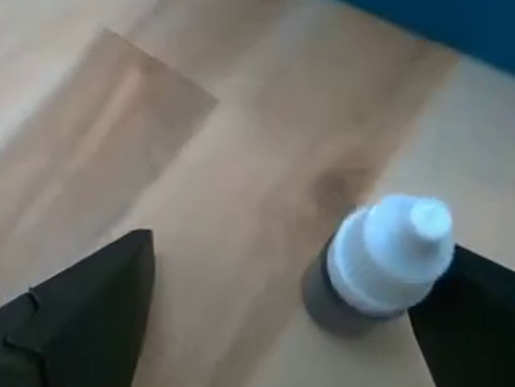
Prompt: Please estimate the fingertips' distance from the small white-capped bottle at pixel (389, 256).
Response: 2.8 cm

